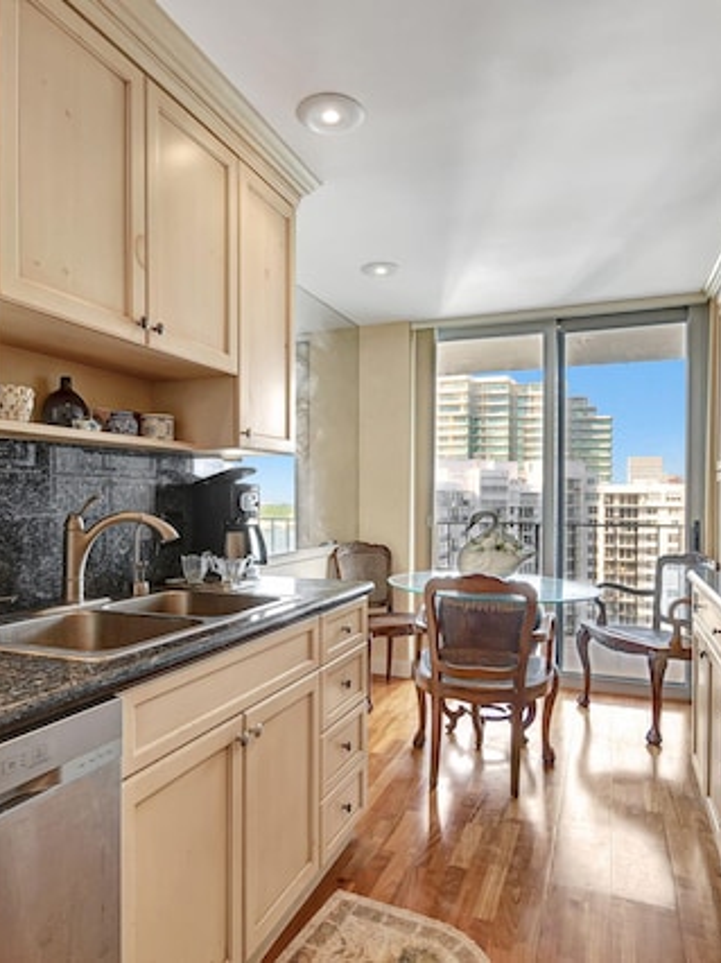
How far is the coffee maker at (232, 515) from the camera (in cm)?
243.4
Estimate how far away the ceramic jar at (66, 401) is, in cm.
182.3
